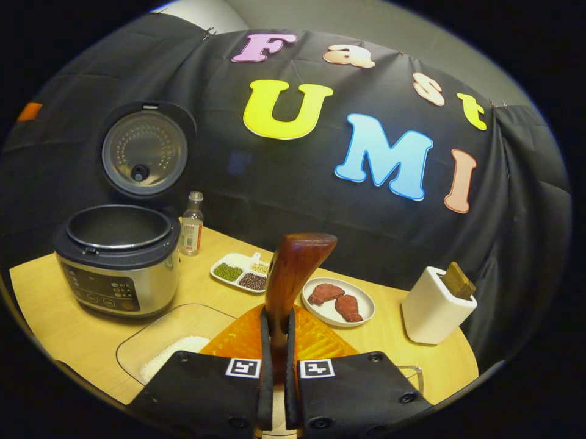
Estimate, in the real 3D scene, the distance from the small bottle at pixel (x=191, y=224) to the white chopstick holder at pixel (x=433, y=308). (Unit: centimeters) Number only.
64.0
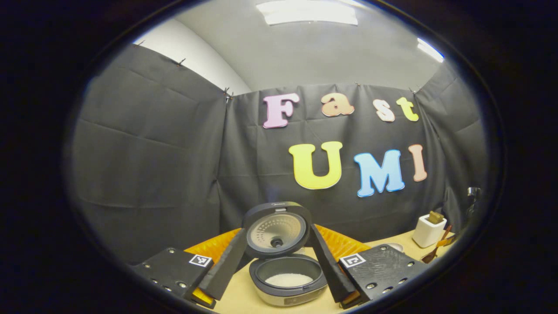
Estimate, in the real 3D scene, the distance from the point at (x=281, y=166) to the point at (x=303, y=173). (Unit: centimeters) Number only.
16.0
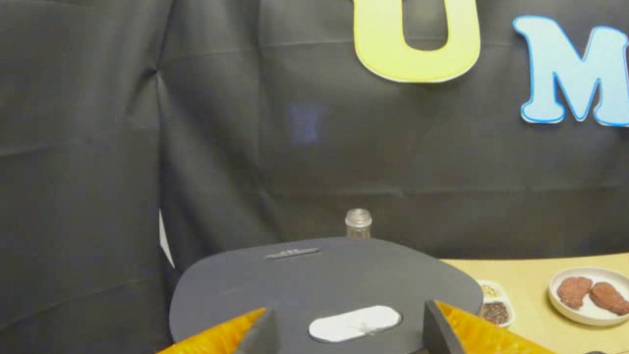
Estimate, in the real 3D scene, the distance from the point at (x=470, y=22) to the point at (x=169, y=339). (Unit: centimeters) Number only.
129.1
